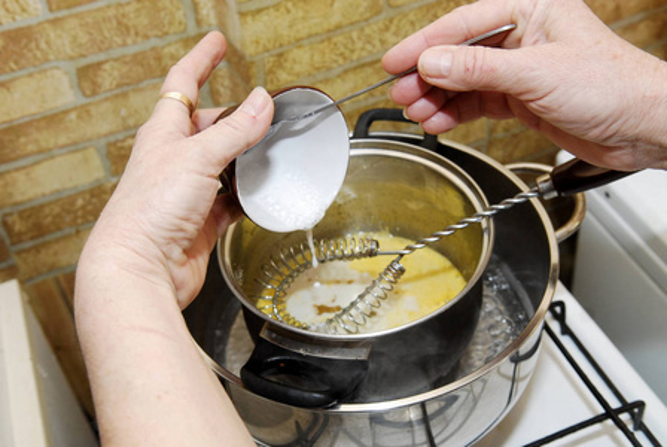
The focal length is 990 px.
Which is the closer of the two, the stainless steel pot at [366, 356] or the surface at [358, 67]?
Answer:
the stainless steel pot at [366, 356]
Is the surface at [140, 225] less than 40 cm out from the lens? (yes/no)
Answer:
no
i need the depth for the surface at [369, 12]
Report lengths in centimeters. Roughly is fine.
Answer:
around 76 cm
